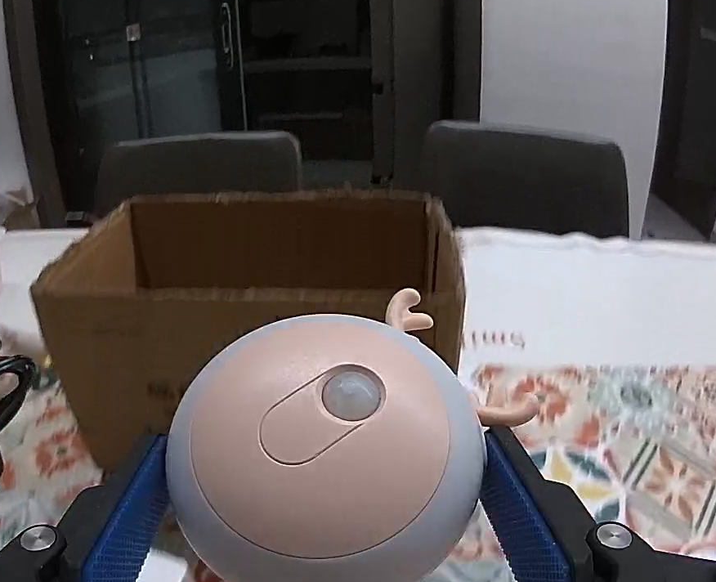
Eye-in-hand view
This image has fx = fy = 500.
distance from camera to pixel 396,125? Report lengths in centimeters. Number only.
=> 161.9
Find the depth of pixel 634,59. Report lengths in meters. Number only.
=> 1.213
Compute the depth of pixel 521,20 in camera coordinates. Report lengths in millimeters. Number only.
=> 1204
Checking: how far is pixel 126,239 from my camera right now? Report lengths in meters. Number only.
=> 0.339
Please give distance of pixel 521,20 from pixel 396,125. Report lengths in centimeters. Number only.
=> 56.8
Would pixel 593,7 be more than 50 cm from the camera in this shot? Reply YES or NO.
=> YES.
